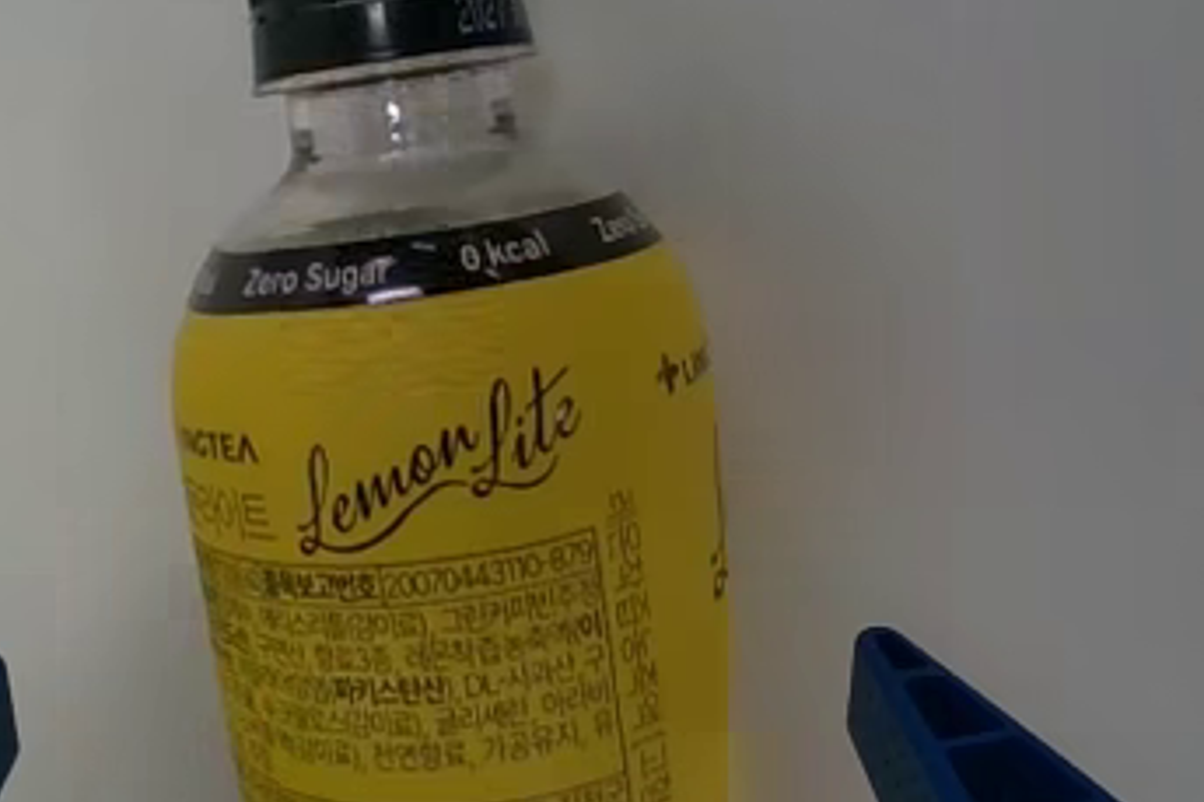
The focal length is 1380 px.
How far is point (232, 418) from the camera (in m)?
0.142
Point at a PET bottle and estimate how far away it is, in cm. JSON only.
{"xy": [481, 737], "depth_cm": 13.8}
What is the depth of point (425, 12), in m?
0.144
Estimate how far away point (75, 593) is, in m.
0.230
